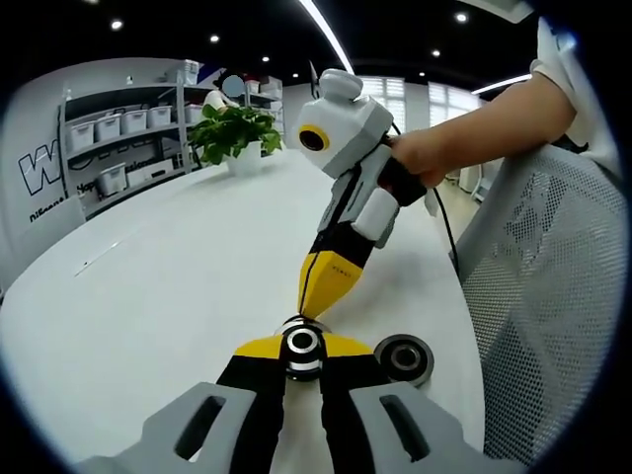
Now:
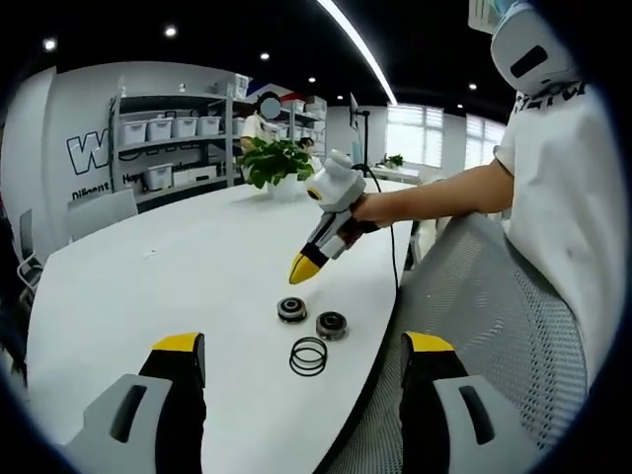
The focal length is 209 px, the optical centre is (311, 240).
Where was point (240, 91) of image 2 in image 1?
[190, 77]
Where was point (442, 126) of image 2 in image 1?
[404, 96]
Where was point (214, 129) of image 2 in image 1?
[166, 119]
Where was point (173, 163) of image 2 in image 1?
[126, 163]
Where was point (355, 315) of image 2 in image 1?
[425, 326]
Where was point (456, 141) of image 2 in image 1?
[419, 109]
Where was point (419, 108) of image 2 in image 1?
[378, 79]
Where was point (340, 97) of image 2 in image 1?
[295, 75]
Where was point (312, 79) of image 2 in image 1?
[266, 58]
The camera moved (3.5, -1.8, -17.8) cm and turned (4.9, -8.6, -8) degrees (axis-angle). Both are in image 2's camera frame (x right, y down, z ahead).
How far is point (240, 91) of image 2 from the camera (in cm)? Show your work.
Same point in image 1: (190, 77)
Lens distortion: too large to triangulate
Depth by eye ≈ 224.1 cm
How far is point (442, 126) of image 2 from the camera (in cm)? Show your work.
Same point in image 1: (404, 96)
Lens distortion: too large to triangulate
Depth by eye ≈ 413.2 cm
